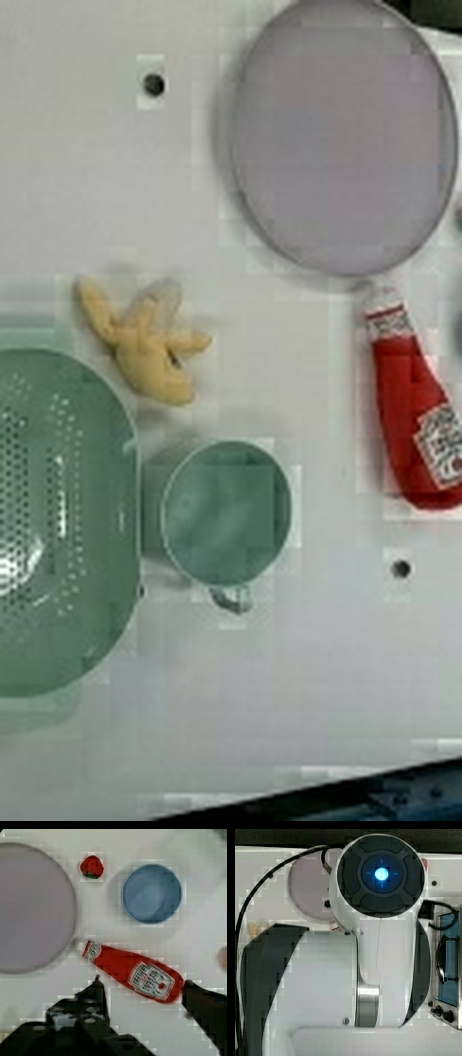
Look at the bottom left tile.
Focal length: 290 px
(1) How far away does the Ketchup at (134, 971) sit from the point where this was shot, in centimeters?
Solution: ~52.3 cm.
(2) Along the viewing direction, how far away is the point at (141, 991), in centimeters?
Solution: ~52.3 cm.
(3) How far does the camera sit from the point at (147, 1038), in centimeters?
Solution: ~56.5 cm.
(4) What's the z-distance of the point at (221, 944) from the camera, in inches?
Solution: ~22.7 in.
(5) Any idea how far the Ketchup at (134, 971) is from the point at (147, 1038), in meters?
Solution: ~0.140 m.
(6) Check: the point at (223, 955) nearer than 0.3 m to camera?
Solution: No.
